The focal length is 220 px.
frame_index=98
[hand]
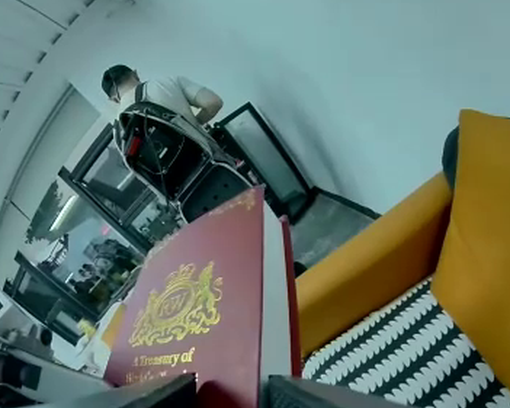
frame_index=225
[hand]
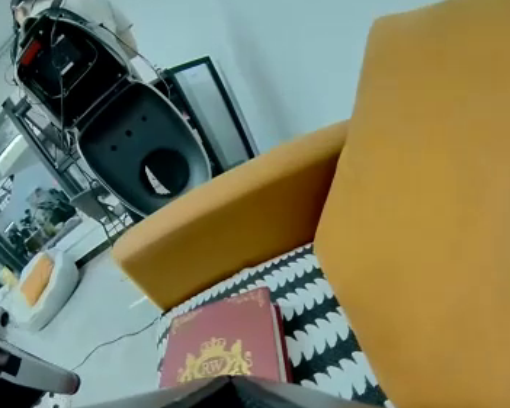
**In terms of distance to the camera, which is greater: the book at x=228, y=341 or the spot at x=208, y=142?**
the spot at x=208, y=142

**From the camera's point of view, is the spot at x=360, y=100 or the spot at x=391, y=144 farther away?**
the spot at x=360, y=100

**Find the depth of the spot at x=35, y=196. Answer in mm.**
approx. 1882 mm

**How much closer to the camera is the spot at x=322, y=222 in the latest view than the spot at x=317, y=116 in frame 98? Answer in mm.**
769 mm

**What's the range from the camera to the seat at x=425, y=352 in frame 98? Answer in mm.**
approx. 303 mm

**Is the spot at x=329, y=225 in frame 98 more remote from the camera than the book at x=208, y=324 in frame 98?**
yep

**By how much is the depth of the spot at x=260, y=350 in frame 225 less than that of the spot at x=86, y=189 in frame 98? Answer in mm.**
1827 mm

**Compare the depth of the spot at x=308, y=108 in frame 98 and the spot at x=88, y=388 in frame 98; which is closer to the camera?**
the spot at x=88, y=388 in frame 98

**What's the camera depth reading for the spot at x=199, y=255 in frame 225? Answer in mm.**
approx. 388 mm

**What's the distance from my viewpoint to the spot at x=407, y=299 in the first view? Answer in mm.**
approx. 426 mm

